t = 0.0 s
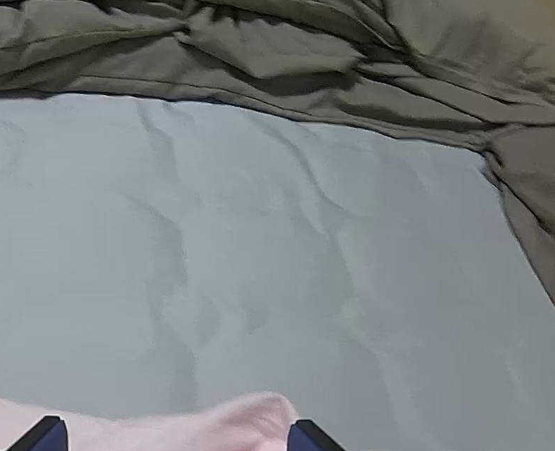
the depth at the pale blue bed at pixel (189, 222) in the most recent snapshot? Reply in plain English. Roughly 404 millimeters from the viewpoint.
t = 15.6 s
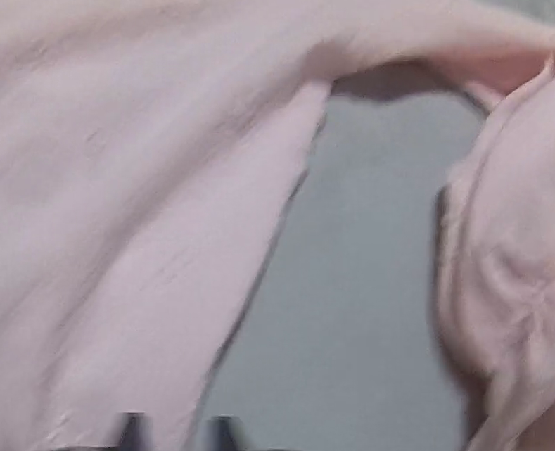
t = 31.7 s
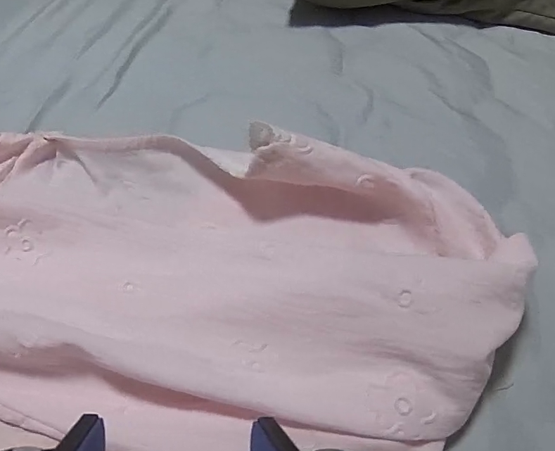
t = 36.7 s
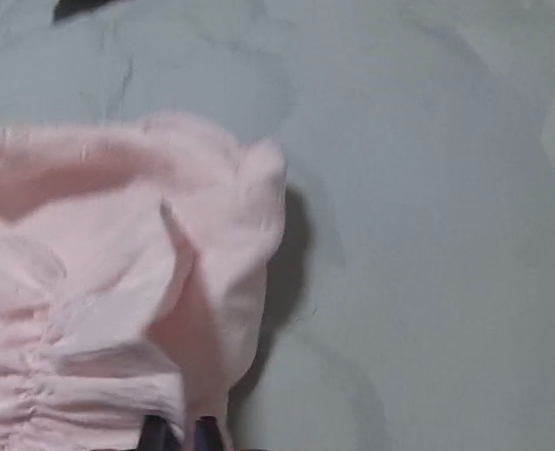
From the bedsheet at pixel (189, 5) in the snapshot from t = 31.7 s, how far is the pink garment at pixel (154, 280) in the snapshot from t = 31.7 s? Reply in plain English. Straight line: 380 millimeters.
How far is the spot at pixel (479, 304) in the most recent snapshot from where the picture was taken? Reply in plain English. The spot at pixel (479, 304) in the most recent snapshot sits about 228 millimeters away.
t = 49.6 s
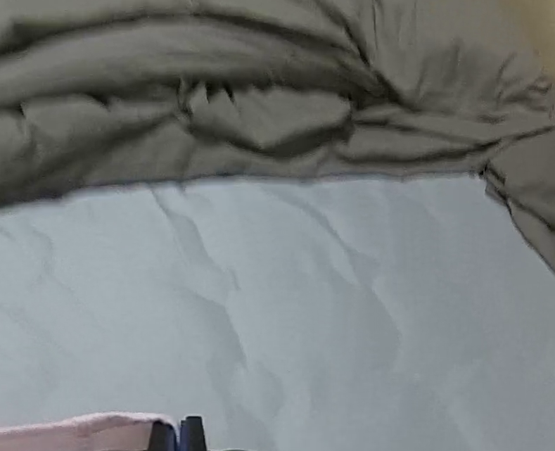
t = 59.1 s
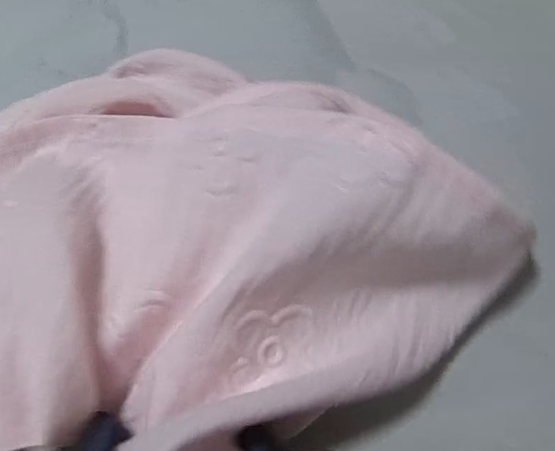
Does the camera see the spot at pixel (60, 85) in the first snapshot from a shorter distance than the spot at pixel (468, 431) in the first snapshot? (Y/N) N
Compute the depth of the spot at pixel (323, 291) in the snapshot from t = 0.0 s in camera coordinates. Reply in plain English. The depth is 392 millimeters.
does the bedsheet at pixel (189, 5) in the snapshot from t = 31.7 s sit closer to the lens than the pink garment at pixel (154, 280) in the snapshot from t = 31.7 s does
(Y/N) N
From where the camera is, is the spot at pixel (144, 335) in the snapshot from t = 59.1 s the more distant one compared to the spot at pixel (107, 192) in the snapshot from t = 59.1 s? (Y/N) N
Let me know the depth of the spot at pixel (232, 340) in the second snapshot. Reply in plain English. It's 198 millimeters away.
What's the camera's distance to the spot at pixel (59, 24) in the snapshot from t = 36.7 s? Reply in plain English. Roughly 435 millimeters.
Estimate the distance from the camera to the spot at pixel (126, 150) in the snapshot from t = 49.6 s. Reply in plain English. The spot at pixel (126, 150) in the snapshot from t = 49.6 s sits about 517 millimeters away.
